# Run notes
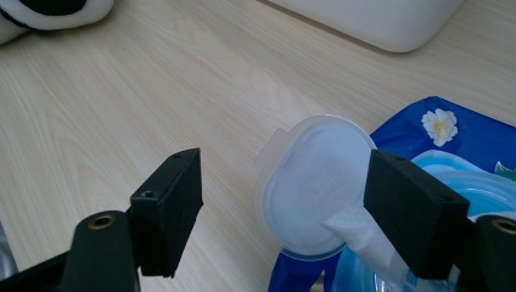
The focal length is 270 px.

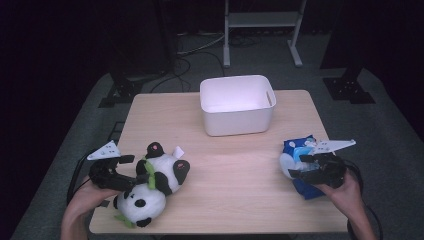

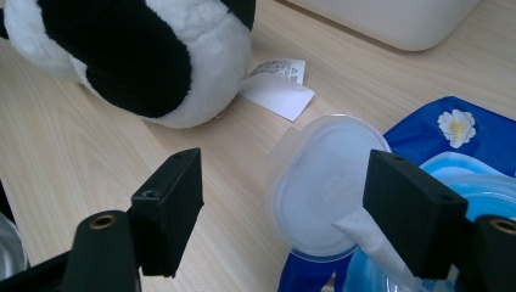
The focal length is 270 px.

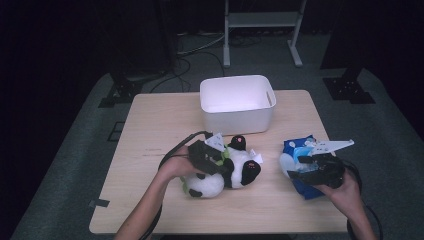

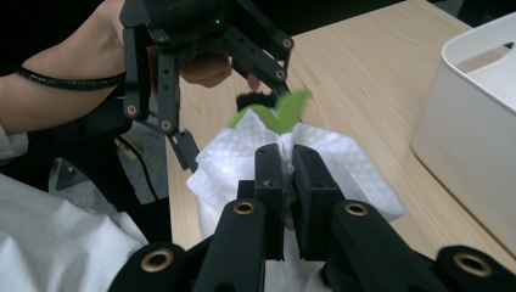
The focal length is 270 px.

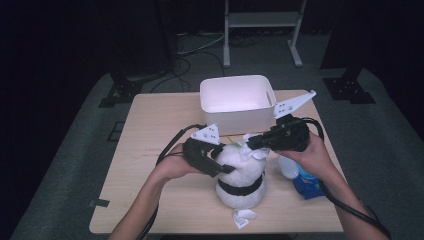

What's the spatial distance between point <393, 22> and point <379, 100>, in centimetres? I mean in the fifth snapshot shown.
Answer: 23.9
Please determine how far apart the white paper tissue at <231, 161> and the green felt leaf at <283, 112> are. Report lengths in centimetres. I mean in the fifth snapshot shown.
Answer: 6.0
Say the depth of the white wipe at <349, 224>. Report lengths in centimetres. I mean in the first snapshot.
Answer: 13.4
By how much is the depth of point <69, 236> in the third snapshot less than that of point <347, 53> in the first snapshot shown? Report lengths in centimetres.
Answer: 7.3
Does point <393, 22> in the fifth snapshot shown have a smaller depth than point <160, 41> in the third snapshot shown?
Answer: No
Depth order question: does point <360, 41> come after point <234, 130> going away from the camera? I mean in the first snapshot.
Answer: Yes
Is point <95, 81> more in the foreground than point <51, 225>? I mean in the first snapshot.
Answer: No
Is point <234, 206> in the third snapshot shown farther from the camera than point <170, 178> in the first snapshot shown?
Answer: Yes
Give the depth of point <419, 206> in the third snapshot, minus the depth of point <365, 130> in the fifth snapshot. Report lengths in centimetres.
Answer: -32.2
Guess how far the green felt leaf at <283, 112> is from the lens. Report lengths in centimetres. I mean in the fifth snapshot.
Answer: 16.7
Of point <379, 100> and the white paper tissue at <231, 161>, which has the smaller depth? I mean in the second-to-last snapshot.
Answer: white paper tissue at <231, 161>
